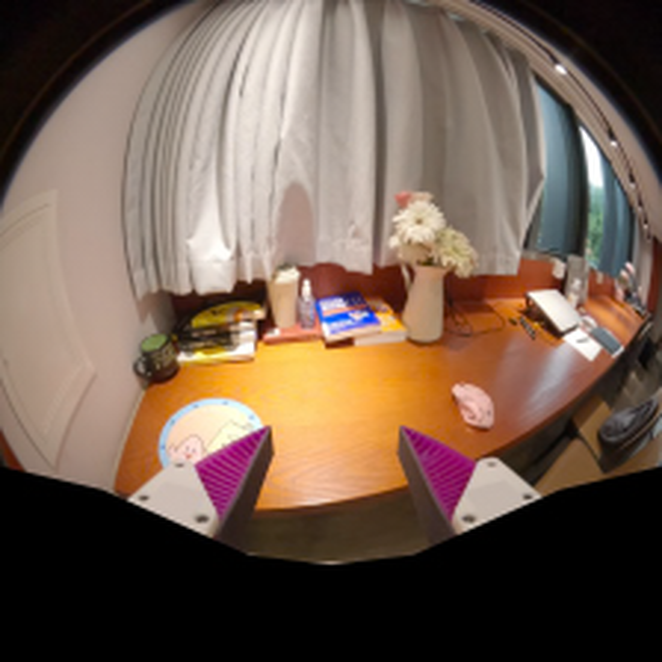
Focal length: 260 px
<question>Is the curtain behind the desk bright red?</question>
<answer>No, it is pale grey.</answer>
<question>Say whether the spot at pixel (308, 252) is located less than 160 centimetres from the camera that shot this.</question>
<answer>yes</answer>
<question>Camera-to-spot at (474, 403) range? Answer in cm. Answer in a sentence.</question>
<answer>The spot at (474, 403) is at a depth of 43.3 centimetres.</answer>
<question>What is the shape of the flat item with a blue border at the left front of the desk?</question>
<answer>The item appears to be round.</answer>
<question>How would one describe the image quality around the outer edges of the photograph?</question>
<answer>The outer edges are dark or black, and the scene is visibly distorted by a wide-angle lens.</answer>
<question>Tell me how far it is between the spot at (474, 403) and the curved wooden desk at (341, 400). Answer in cm. Answer in a sentence.</question>
<answer>Taking depth into account, the spot at (474, 403) and the curved wooden desk at (341, 400) are 26.9 centimetres apart.</answer>
